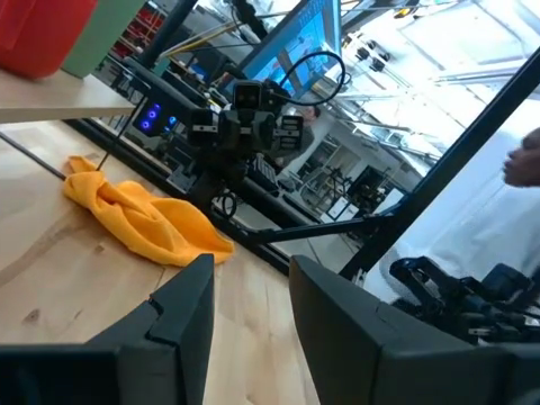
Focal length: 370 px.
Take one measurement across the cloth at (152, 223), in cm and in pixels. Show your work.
Physical size ≈ 34.0 cm
Endpoints: (63, 185), (229, 257)
Apparent size = √((229 - 63)² + (257 - 185)²) = 181 px
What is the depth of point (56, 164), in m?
0.641
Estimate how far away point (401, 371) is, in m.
0.052
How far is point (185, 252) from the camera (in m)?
0.628
